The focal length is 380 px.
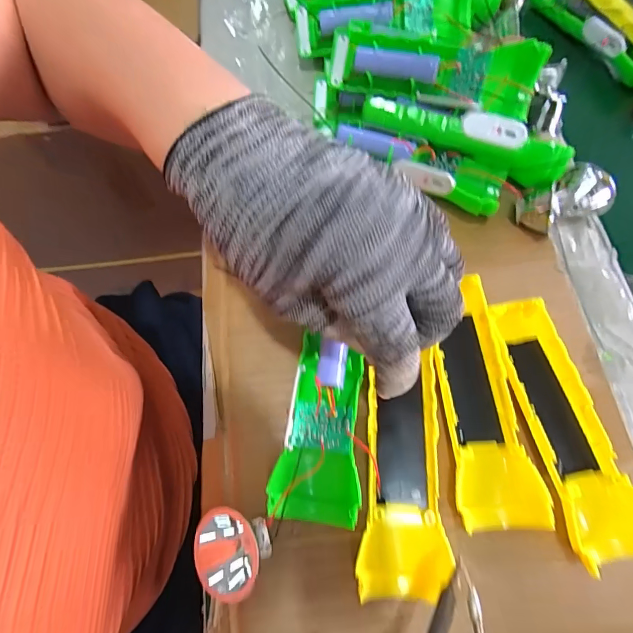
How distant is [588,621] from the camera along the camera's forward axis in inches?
8.59

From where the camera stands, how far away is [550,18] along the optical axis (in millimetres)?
408

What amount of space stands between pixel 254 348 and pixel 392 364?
13.5 cm

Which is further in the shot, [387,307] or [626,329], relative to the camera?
[626,329]

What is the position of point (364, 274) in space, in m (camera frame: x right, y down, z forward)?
(0.017, -0.015, 0.139)

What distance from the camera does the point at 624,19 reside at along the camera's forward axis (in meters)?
0.38

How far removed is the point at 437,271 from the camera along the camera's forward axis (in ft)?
0.52

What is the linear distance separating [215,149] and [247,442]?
0.18m

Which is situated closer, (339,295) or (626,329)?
(339,295)

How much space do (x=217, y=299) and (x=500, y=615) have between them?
26.5 cm

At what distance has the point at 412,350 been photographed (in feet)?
0.54

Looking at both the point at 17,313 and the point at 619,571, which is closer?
the point at 17,313

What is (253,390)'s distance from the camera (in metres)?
0.27

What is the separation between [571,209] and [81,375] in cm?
36.0

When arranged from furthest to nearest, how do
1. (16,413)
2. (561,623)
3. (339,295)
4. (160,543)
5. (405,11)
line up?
(405,11), (160,543), (561,623), (16,413), (339,295)

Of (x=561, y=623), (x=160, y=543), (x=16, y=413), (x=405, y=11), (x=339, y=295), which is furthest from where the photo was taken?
(x=405, y=11)

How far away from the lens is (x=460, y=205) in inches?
11.96

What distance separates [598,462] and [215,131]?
284 mm

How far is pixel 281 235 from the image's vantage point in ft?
0.46

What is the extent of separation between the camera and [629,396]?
27.5cm

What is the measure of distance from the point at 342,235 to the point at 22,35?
0.23 m

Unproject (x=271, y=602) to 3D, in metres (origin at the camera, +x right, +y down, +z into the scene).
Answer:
(-0.026, 0.164, 0.220)

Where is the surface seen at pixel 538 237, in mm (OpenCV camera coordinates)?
(181, -65, 313)
